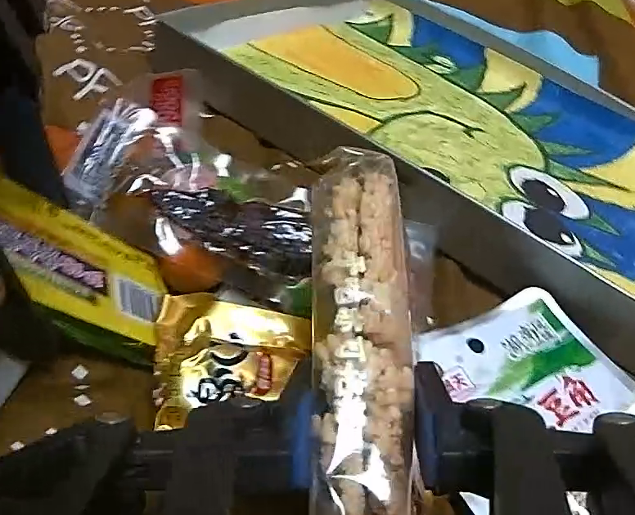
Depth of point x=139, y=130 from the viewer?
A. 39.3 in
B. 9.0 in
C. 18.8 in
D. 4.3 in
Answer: B
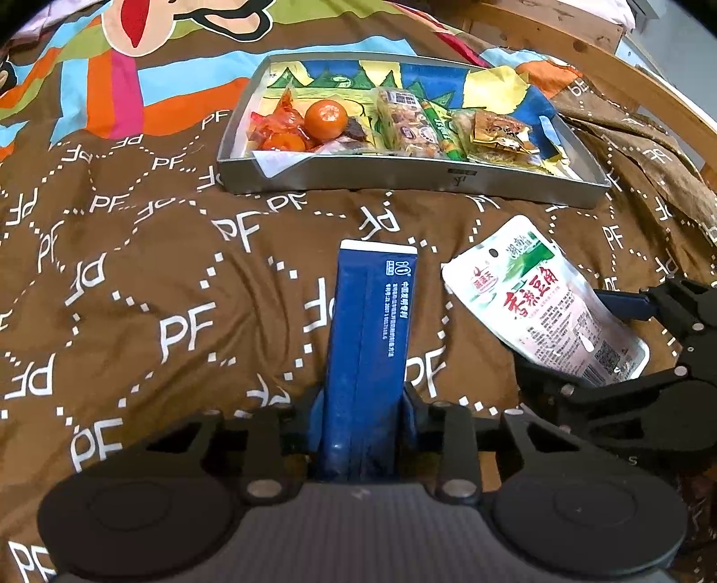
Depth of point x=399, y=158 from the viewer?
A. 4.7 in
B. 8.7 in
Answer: B
